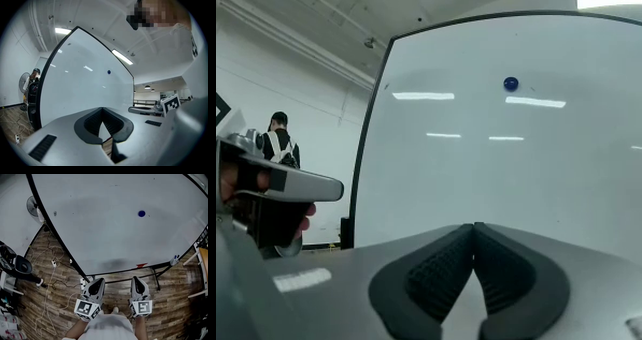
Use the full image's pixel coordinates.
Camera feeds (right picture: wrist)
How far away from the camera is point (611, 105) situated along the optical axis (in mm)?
163

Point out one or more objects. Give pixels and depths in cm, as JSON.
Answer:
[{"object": "magnet", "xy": [512, 84], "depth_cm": 25.5}]

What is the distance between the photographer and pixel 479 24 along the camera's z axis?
0.305 metres

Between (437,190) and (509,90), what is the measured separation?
24.0 cm

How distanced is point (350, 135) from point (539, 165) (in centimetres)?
286.3

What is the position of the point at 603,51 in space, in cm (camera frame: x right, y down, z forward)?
(36.5, -25.2, 15.9)

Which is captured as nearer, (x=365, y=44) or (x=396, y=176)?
(x=396, y=176)

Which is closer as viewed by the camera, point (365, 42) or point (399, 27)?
point (365, 42)

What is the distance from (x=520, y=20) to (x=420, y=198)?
1.589 feet

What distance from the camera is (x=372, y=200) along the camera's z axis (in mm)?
386

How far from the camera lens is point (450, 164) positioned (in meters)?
0.305

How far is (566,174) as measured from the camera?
0.675ft

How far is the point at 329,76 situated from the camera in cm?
224.6

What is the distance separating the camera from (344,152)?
260.1 cm

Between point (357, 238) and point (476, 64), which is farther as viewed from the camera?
point (357, 238)

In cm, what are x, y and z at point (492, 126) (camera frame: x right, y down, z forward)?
(11.5, -8.0, 27.2)

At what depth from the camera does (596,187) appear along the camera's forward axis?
17.9 cm

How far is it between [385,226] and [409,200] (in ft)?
0.283
